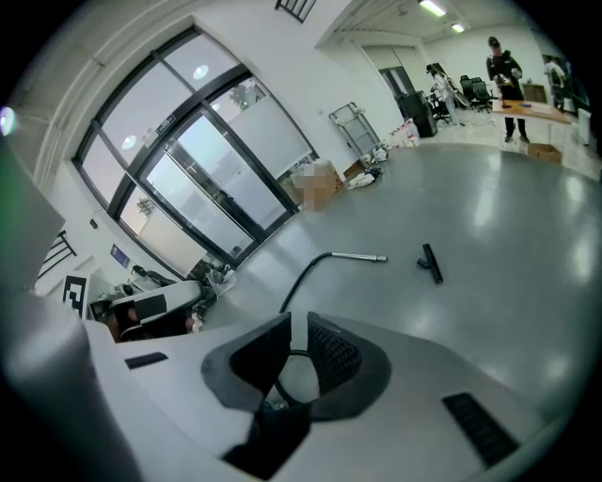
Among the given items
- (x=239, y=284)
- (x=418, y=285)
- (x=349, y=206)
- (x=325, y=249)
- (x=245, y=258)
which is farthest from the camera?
(x=245, y=258)

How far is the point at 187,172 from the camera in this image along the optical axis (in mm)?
1750

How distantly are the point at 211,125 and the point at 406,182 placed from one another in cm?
284.0

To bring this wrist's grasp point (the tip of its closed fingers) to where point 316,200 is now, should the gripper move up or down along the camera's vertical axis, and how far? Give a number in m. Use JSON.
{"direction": "up", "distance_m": 0.748}

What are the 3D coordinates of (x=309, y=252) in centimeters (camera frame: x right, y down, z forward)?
(9.5, 9.0, 154.9)

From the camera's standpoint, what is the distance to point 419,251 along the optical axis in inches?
32.12

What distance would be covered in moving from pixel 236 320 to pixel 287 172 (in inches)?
93.76

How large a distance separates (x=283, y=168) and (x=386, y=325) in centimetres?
253.3

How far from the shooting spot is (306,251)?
1595 millimetres

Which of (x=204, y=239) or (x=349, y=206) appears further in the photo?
(x=204, y=239)

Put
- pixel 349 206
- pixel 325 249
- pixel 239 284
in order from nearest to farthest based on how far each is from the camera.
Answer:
1. pixel 325 249
2. pixel 349 206
3. pixel 239 284

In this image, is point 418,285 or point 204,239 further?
point 204,239

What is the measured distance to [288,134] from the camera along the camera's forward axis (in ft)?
6.745

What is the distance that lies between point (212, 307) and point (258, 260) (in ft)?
3.834

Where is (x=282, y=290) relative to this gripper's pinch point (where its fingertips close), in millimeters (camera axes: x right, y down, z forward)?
(-179, 407, 1275)

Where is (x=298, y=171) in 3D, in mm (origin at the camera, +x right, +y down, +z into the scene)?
(-45, -1263, 2308)

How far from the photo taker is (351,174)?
233.8 cm

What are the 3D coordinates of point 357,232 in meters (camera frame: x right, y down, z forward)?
(0.550, -0.121, 1.324)

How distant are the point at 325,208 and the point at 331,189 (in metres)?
0.386

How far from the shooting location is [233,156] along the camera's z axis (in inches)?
75.22

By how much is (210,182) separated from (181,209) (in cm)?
67.7

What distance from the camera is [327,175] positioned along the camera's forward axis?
2062 mm

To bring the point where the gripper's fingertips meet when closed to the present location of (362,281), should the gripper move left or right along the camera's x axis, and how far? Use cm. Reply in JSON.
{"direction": "right", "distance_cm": 44.7}

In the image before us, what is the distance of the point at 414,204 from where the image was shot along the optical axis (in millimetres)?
1093

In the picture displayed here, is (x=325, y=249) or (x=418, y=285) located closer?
(x=418, y=285)

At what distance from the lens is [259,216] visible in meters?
2.419

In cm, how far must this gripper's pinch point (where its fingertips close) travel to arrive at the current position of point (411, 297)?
89.7
